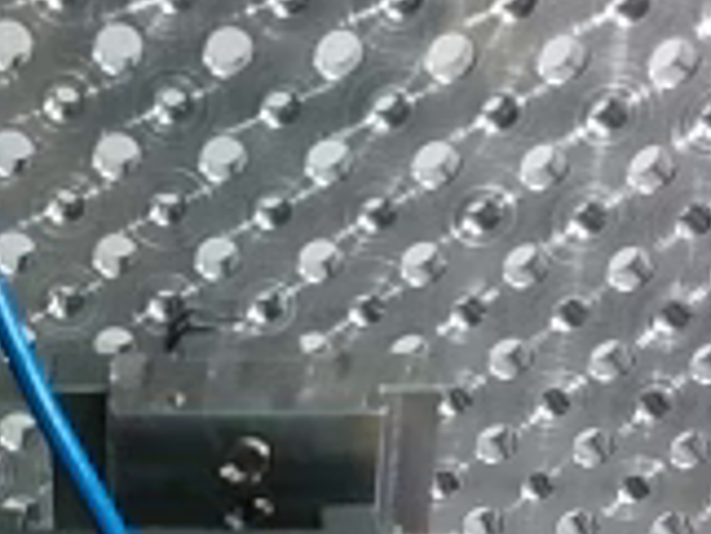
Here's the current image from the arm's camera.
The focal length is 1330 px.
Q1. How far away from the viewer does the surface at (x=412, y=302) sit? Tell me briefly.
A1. The surface at (x=412, y=302) sits about 10.5 inches away.

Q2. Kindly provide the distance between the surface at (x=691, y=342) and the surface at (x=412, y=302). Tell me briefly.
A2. About 2.2 inches apart.

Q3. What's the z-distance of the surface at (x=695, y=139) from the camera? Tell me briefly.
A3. It's roughly 10.3 inches from the lens.

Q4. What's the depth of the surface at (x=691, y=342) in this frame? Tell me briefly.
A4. Somewhere near 11.0 inches.

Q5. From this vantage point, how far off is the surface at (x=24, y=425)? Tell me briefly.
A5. The surface at (x=24, y=425) sits about 10.5 inches away.

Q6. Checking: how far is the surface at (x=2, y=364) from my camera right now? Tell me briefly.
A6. The camera is 10.3 inches from the surface at (x=2, y=364).

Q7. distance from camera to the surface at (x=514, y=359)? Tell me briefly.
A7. 10.9 inches, roughly.

